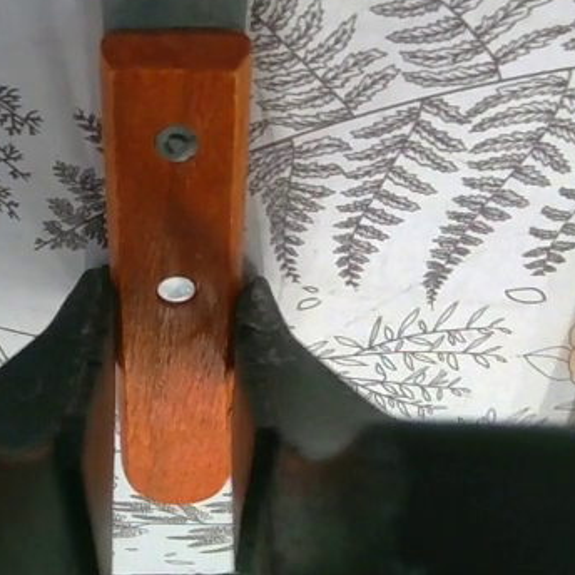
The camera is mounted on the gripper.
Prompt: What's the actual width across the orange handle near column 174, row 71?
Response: Around 0.023 metres, I'd say.

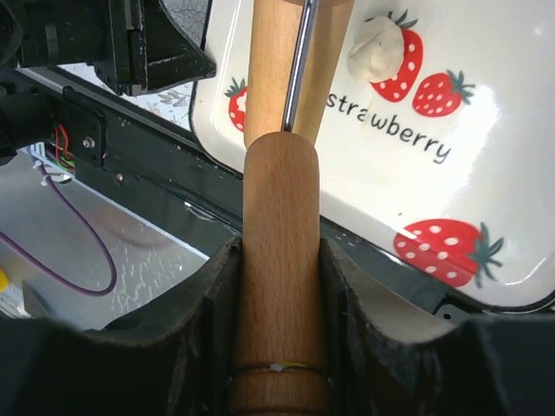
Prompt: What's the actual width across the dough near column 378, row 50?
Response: Around 0.039 metres, I'd say.

